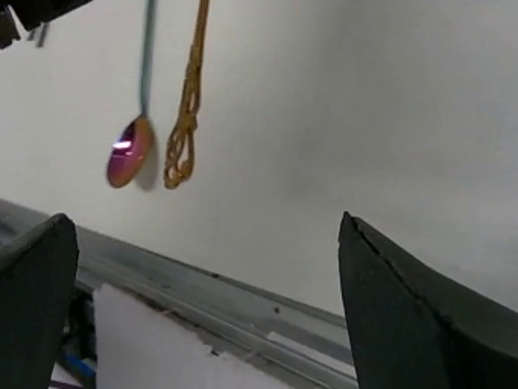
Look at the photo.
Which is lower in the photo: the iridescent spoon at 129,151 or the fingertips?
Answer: the fingertips
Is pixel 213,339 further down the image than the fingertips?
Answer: yes
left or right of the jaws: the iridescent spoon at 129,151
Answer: left
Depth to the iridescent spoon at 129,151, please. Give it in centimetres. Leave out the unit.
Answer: 42
